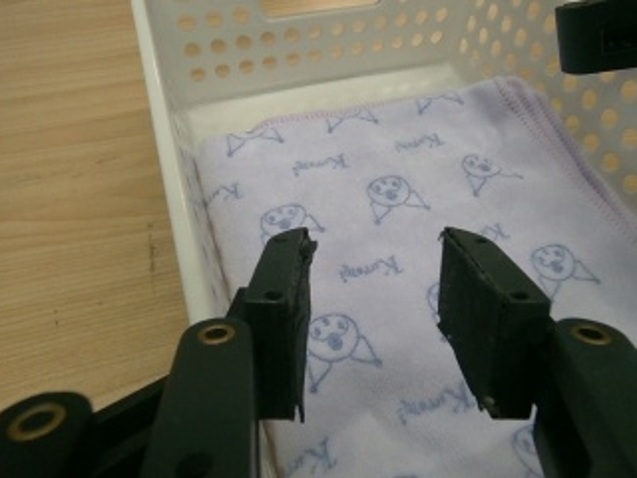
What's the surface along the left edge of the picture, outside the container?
It's a light brown wood-grain surface, like a tabletop.
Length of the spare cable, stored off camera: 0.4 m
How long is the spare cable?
0.4 m
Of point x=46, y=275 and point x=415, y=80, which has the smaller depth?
Point x=46, y=275.
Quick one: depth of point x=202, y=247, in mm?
131 millimeters.
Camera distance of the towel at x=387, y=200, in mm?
200 millimeters.
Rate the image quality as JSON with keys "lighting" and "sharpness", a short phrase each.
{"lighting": "dim but usable", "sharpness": "slightly soft"}
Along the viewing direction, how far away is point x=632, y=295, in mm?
178 millimeters.
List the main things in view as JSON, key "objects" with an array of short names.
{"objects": ["black gripper fingers", "white plastic basket", "folded printed cloth", "wood-grain surface"]}
